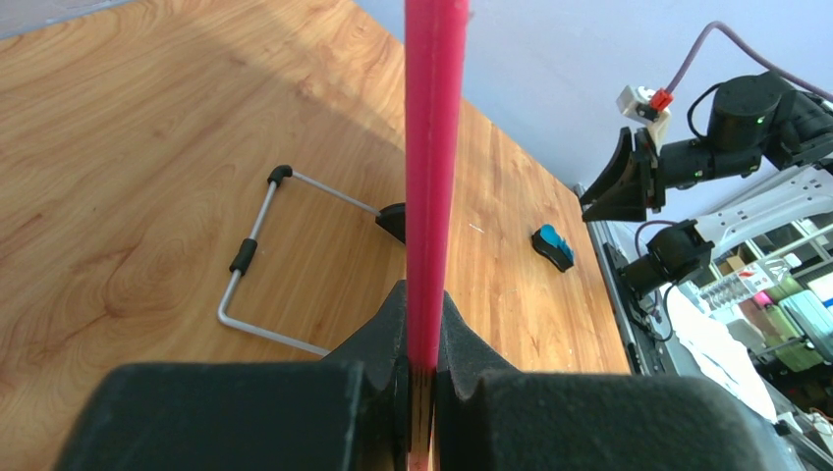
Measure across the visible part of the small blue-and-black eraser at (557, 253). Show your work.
Real span ≈ 7.7 cm
Endpoints: (536, 230), (570, 267)
Span in the image = √((570 − 536)² + (267 − 230)²) = 50 px
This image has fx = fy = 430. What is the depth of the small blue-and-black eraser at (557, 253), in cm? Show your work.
Depth = focal length × real span / span in the image = 430 × 7.7 / 50 = 66.2 cm
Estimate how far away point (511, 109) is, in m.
0.914
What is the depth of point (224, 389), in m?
0.032
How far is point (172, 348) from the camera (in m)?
0.227
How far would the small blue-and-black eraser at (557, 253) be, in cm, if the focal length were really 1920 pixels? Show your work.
Depth = focal length × real span / span in the image = 1920 × 7.7 / 50 = 295.7 cm
